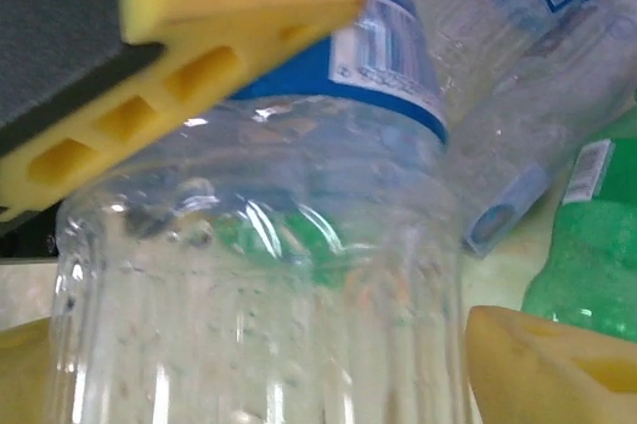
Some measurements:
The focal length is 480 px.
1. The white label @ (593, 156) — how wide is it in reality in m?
0.014m
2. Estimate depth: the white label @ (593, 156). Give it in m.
0.210m
